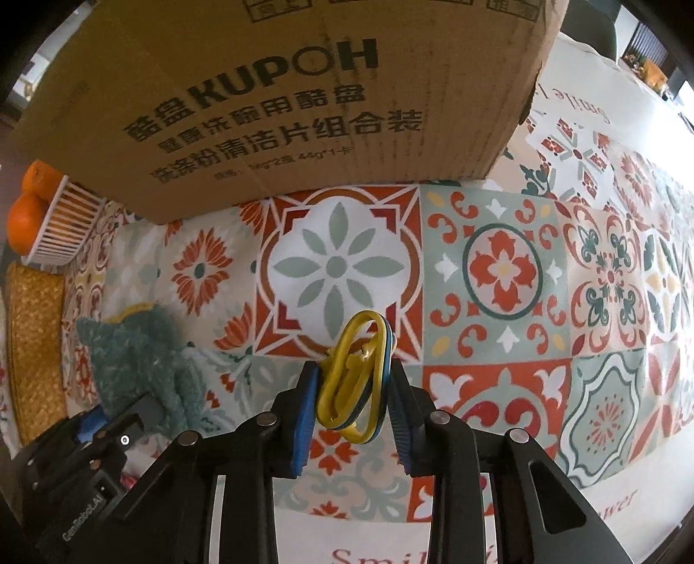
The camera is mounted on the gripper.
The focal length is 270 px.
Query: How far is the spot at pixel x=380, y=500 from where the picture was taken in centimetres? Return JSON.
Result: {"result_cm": 11.9}
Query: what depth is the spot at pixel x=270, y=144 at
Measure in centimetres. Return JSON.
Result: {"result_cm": 9.9}
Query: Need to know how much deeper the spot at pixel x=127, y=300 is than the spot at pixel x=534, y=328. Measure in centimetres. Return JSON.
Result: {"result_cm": 4.4}
